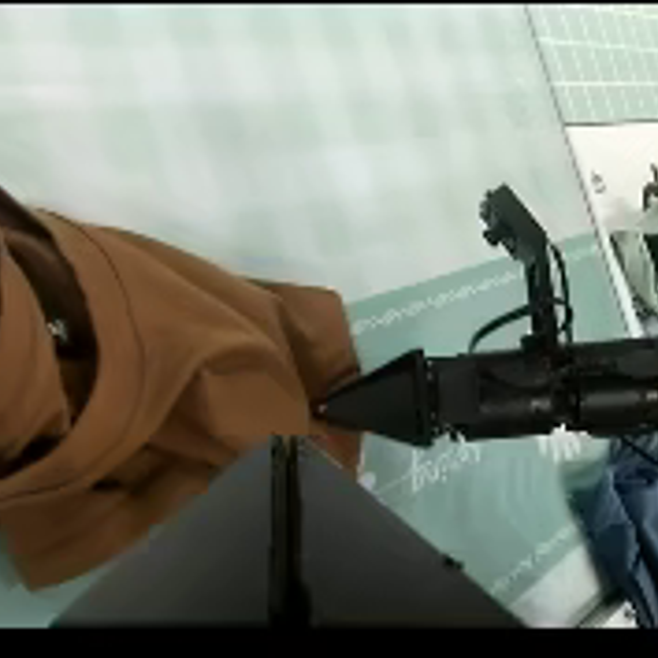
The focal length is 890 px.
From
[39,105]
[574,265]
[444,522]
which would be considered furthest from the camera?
[574,265]

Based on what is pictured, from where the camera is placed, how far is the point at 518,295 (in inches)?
31.80

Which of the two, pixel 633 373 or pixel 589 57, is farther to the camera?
pixel 589 57

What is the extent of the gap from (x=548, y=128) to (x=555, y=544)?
16.57 inches

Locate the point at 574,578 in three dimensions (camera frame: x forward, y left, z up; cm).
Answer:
(76.5, -20.8, -21.2)

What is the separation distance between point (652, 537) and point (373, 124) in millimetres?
437

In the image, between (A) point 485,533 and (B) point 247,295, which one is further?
(A) point 485,533

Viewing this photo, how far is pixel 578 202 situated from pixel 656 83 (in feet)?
1.074

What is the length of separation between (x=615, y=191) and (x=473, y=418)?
1.880 ft

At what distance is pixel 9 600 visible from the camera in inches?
16.78

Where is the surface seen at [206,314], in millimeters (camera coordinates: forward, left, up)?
(470, 65, 8)

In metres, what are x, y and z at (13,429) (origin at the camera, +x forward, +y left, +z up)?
(0.384, 0.137, -0.044)

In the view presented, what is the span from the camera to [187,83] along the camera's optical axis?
1.924 ft

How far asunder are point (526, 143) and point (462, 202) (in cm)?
14.6

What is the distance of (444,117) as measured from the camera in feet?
2.590

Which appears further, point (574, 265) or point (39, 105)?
point (574, 265)

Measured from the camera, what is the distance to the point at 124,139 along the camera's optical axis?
1.770 ft

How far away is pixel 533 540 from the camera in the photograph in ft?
2.417

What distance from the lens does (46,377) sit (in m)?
0.392

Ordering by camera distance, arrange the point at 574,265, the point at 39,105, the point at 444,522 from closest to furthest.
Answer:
the point at 39,105, the point at 444,522, the point at 574,265

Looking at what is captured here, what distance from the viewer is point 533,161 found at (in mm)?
884

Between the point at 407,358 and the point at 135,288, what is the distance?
6.58 inches

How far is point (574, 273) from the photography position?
2.924 ft
